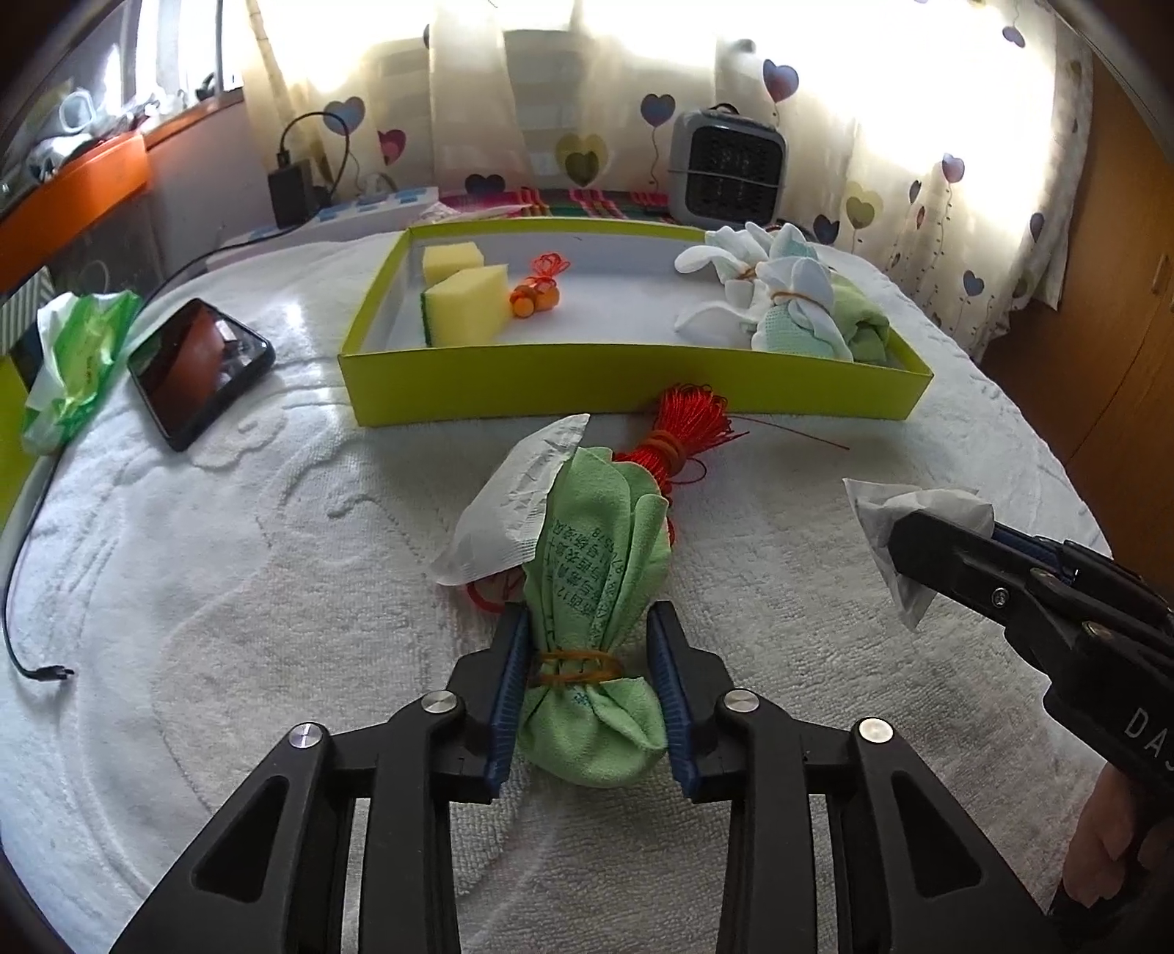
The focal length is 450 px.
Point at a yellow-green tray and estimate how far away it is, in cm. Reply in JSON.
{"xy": [624, 382], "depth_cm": 16.4}
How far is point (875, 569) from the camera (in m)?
0.15
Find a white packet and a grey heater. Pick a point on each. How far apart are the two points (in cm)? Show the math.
White packet: at (513, 500), depth ≈ 11.2 cm
Grey heater: at (726, 169), depth ≈ 33.2 cm
Difference in the image plane ≈ 34.9 cm
Depth difference = 33.2 - 11.2 = 22.0 cm
Distance = √(difference in the image plane² + depth difference²) = √(34.9² + 22.0²) = 41.3 cm
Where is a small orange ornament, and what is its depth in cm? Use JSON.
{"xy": [539, 293], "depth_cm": 20.5}
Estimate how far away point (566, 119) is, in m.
0.38
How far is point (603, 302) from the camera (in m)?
0.23
